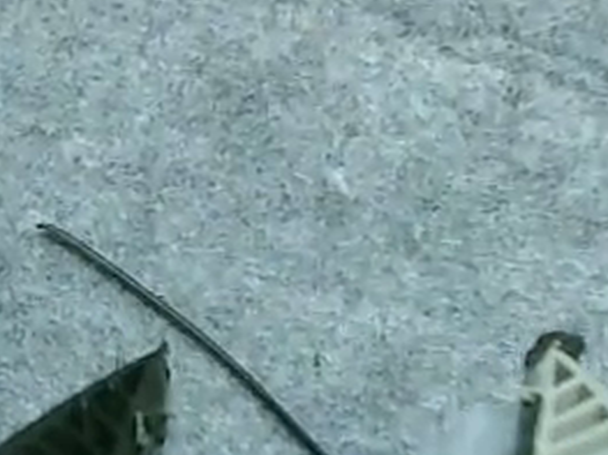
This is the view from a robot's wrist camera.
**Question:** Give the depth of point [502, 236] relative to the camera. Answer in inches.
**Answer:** around 7.2 inches

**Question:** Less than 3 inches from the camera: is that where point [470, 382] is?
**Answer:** no

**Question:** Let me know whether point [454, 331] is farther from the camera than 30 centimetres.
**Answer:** no

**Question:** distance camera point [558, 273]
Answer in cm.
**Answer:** around 18.3 centimetres

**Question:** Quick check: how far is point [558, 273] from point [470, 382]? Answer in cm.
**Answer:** around 2.4 centimetres

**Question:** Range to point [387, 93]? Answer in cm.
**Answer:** around 18.2 centimetres

